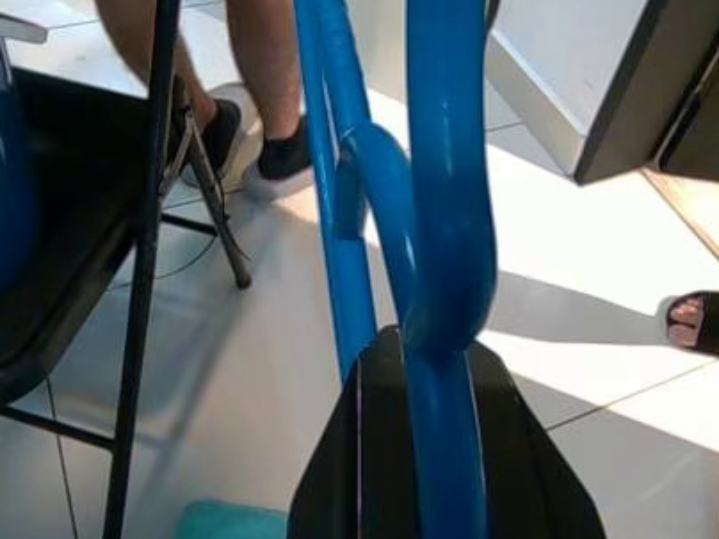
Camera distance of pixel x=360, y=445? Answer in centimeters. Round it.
8cm
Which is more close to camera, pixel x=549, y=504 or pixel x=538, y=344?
Pixel x=549, y=504
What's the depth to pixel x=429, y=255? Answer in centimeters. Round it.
6cm
